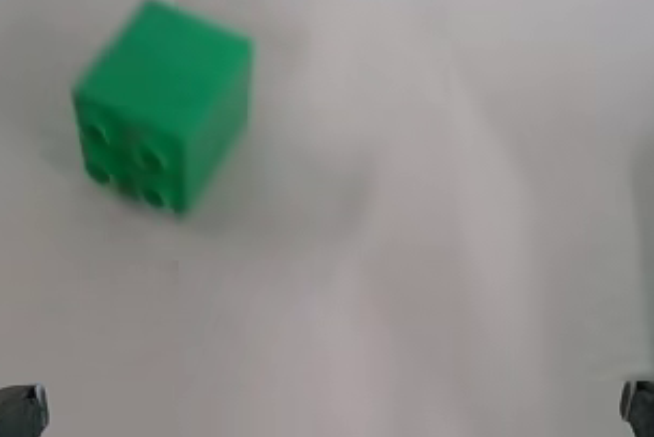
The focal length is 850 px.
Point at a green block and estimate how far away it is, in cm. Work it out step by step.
Location: (162, 104)
Edges: (121, 190), (199, 18)
Size in the image = √((199 - 121)² + (190 - 18)²) = 189 px
Real size ≈ 4.7 cm
Distance = focal length × real size / size in the image = 850 × 4.7 / 189 = 21.1 cm
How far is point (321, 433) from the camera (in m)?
0.206
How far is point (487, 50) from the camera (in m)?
0.266
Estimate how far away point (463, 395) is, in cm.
21.4
